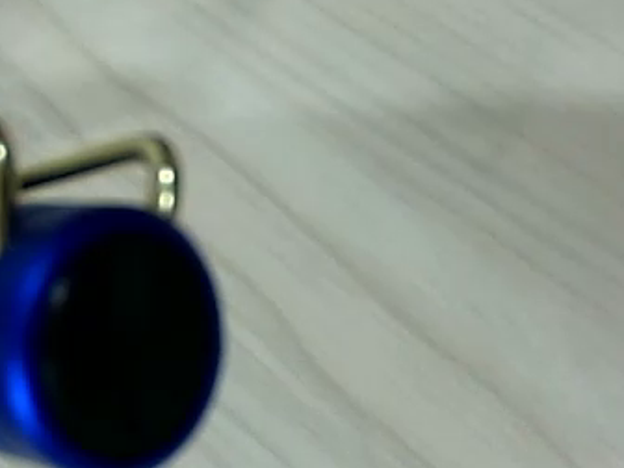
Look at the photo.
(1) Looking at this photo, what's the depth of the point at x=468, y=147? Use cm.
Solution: 10.3 cm
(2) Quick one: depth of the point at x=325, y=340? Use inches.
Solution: 4.2 in
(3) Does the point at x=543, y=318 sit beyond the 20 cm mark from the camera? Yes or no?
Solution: No
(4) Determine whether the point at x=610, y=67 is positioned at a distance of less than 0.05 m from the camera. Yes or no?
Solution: No
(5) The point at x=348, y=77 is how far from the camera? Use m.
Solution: 0.108 m
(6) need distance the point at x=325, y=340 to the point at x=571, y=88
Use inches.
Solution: 1.3 in
